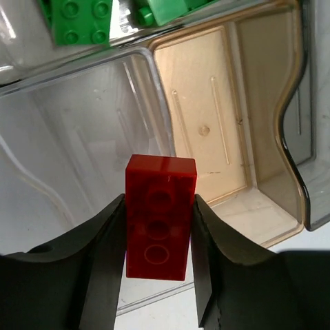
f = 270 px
Are my finger tips less than 49 millimeters off from the held red brick near (158,235)? Answer: yes
